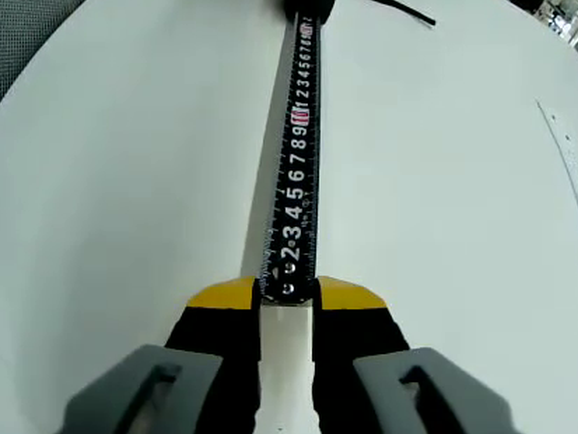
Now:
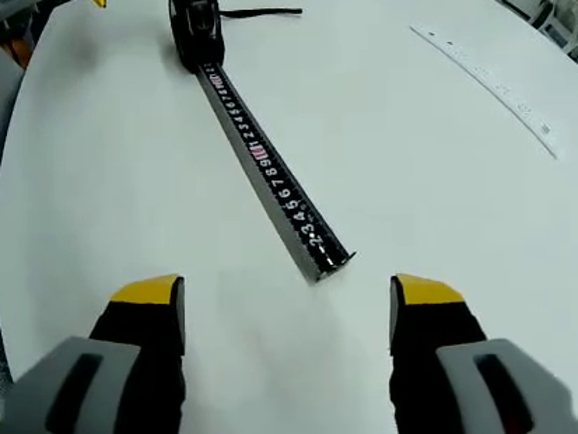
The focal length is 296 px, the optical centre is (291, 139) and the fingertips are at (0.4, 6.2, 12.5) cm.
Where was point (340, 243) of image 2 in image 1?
[313, 275]
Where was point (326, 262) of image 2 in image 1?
[283, 288]
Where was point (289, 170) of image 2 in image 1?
[317, 151]
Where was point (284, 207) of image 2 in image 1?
[282, 193]
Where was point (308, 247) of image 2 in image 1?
[274, 255]
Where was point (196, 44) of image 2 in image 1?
out of view
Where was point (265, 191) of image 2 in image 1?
[273, 157]
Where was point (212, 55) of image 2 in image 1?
[316, 7]
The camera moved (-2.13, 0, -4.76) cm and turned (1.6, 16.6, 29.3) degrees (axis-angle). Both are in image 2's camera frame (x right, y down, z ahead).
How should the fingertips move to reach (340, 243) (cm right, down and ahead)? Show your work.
Match in image 1: (313, 275)
Lens distortion: too large to triangulate
Estimated depth ≈ 17.1 cm
Right of the camera ≈ 3.0 cm
Down from the camera ≈ 6.3 cm
Offset = (right, down, depth) - fingertips = (3.0, 6.3, 17.1) - (0.4, 6.2, 12.5) = (2.6, 0.1, 4.6) cm
Would closing now pinch that exact spot? no
